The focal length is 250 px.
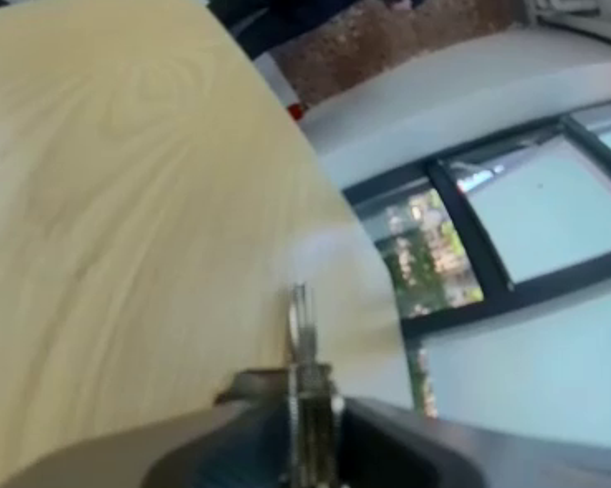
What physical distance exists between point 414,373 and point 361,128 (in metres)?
1.249

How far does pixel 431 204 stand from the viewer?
1345 millimetres

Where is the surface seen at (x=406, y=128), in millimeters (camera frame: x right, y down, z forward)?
(513, -604, 1191)

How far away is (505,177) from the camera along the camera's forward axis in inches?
44.28

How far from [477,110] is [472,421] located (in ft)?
4.561

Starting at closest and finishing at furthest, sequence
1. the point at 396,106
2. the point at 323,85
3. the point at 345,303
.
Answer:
the point at 345,303 → the point at 396,106 → the point at 323,85

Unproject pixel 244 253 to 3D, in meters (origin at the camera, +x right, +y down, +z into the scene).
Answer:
(-0.037, 0.006, 0.148)

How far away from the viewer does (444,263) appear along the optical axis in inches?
42.52

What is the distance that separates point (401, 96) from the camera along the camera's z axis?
1386 mm

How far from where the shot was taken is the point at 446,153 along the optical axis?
1.247m

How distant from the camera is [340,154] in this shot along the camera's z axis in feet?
4.347

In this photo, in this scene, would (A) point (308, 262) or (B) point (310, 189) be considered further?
(B) point (310, 189)

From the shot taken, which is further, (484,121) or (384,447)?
(484,121)

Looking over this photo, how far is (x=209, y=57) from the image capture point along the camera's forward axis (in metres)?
0.198

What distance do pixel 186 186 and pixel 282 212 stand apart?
3.82 inches

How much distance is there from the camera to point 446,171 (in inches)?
47.52

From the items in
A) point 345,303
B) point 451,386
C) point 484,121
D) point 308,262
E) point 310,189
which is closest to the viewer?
point 308,262

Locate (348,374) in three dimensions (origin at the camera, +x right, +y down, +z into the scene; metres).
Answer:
(0.041, 0.123, 0.213)

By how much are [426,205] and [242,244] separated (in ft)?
4.716

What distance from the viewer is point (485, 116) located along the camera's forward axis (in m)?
1.086

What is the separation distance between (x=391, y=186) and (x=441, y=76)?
805 mm

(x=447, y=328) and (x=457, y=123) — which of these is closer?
(x=447, y=328)

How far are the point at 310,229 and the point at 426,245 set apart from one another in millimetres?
1146
